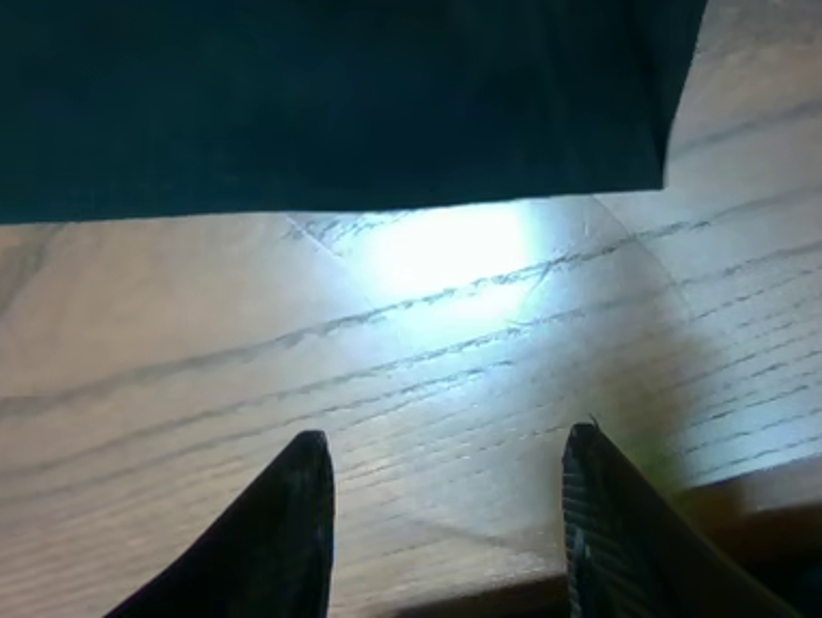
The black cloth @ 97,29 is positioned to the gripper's left.
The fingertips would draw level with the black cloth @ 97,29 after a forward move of 8 centimetres.
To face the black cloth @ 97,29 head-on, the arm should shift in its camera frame up.
